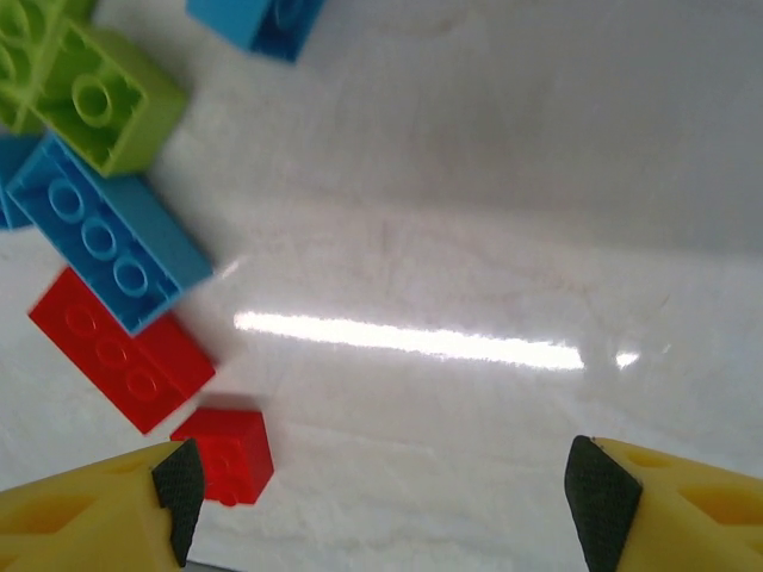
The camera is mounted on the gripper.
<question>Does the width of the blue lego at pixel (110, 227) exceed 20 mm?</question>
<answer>Yes</answer>
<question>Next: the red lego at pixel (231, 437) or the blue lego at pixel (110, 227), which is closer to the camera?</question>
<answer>The blue lego</answer>
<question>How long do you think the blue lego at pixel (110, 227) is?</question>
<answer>64 mm</answer>
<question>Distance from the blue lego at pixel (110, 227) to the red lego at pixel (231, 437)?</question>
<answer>88 mm</answer>
